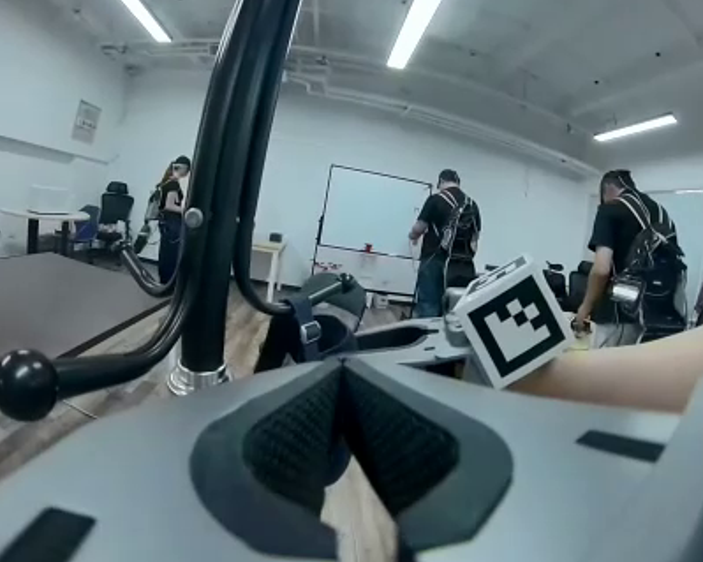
Input: I want to know how far the spot at pixel [182, 51] is from the camera.
Output: The spot at pixel [182, 51] sits about 2.38 m away.
Input: farther from camera: the pole seen at [231, 127] or the spot at pixel [520, 242]?
Output: Farther: the spot at pixel [520, 242]
Input: Estimate depth: the spot at pixel [325, 13].
Output: Estimated at 2.11 m.
